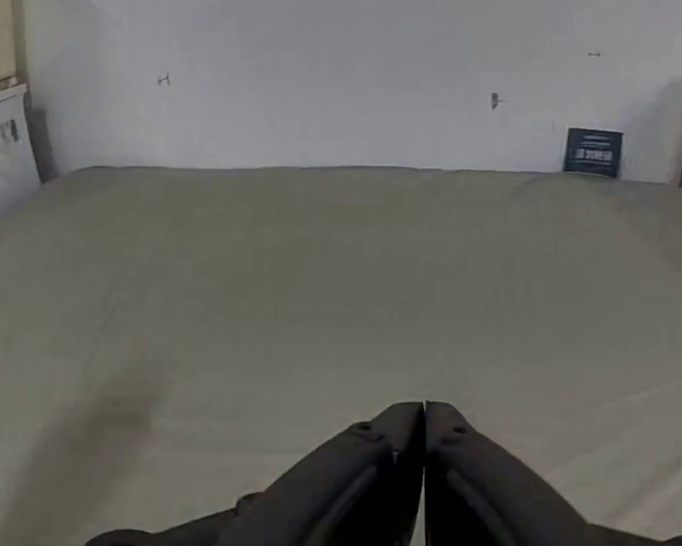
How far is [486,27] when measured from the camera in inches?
32.35

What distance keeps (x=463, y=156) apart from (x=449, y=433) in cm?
104.2

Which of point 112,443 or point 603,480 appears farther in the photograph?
point 112,443

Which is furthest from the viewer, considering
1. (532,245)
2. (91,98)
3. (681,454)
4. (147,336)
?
(91,98)

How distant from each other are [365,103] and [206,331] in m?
0.760

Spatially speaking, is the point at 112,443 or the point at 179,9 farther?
the point at 179,9

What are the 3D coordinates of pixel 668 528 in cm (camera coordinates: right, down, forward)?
(25.4, 22.9, 20.8)

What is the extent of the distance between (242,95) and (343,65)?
30.3cm

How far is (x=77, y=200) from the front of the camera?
95.8cm

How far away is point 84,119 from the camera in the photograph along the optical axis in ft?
3.860

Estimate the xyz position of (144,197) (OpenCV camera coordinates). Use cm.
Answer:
(-50.8, -17.7, 93.5)

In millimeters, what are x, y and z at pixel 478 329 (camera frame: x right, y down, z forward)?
(163, 70, 454)

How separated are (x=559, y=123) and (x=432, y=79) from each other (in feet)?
1.231

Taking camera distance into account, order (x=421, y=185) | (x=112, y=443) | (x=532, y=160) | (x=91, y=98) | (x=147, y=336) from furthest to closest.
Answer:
(x=91, y=98) → (x=532, y=160) → (x=421, y=185) → (x=147, y=336) → (x=112, y=443)

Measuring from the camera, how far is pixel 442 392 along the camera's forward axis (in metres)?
0.385

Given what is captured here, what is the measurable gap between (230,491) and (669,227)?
0.837m

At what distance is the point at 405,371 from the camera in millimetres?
413

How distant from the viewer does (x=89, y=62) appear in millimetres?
1063

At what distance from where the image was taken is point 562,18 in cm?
75.9

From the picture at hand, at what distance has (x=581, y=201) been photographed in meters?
0.743

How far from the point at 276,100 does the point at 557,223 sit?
0.797 meters

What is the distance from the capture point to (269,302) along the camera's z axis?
21.03 inches

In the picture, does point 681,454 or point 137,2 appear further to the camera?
point 137,2
